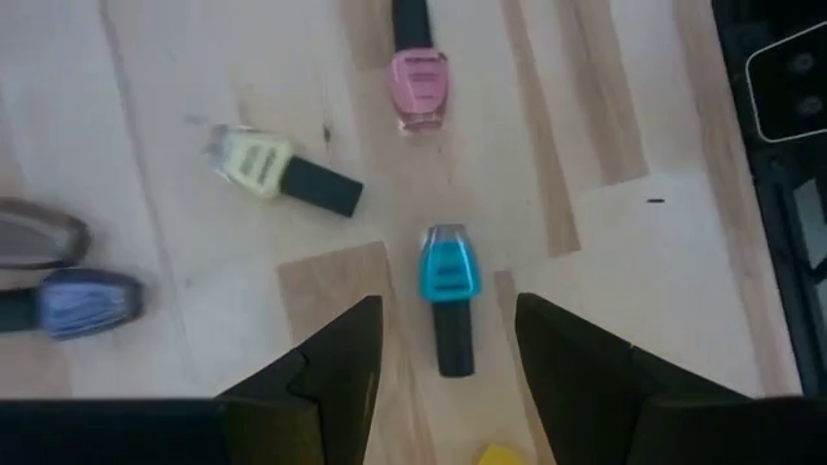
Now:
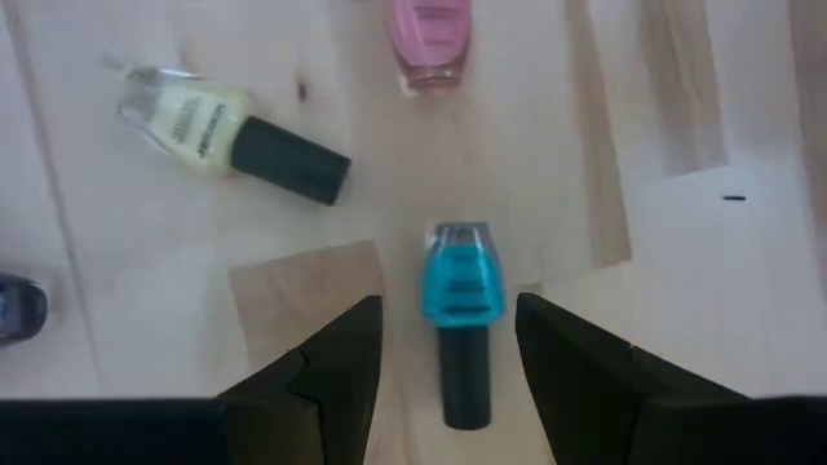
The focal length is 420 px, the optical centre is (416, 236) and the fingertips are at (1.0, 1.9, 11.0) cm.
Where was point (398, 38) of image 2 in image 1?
[396, 95]
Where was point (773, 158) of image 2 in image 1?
[684, 169]
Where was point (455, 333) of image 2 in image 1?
[445, 306]
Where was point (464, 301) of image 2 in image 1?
[450, 282]
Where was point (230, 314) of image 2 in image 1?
[276, 300]
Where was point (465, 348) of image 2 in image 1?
[452, 316]
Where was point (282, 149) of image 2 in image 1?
[316, 177]
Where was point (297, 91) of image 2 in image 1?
[323, 134]
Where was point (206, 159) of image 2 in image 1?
[263, 187]
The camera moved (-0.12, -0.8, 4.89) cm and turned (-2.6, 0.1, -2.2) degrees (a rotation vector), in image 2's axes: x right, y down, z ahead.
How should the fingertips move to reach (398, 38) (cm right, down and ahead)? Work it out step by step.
Same point in image 1: (396, 95)
Lens distortion: small
With the camera's turn undone = (396, 95) rotated by (2.6, -0.1, 2.2) degrees = (401, 73)
Parallax in y = 73 - 38 = 35 px
Pixels from centre = 73 - 236 = -163 px
Depth = (focal length · move down - pixels from centre · move ahead) / parallax = (420 · (-0.8) - (-163) · 4.89) / 35 = (-336 - (-797.07)) / 35 = 461.07 / 35 = 13.2 cm
Right of the camera = (x - centre x) · depth / focal length = (398 - 416) · 13.2 / 420 = -0.6 cm
Down from the camera = (y - centre y) · depth / focal length = (38 - 236) · 13.2 / 420 = -6.2 cm
Offset = (right, down, depth) - fingertips = (-0.6, -6.2, 13.2) - (1.0, 1.9, 11.0) = (-1.6, -8.1, 2.2) cm
Between the fingers? no
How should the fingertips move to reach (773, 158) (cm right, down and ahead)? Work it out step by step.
Same point in image 1: (684, 169)
Lens distortion: small
With the camera's turn undone = (684, 169) rotated by (2.6, -0.1, 2.2) degrees = (688, 160)
Parallax in x = 688 - 773 = -85 px
Pixels from centre = 688 - 416 = 272 px
Depth = (focal length · move right - pixels from centre · move ahead) / parallax = (420 · (-0.12) - 272 · 4.89) / (-85) = (-50.4 - 1330.08) / (-85) = -1380.48 / (-85) = 16.2 cm
Right of the camera ≈ 14.0 cm
Down from the camera ≈ -3.1 cm
Offset = (right, down, depth) - fingertips = (14.0, -3.1, 16.2) - (1.0, 1.9, 11.0) = (13.0, -5.0, 5.2) cm
Between the fingers? no
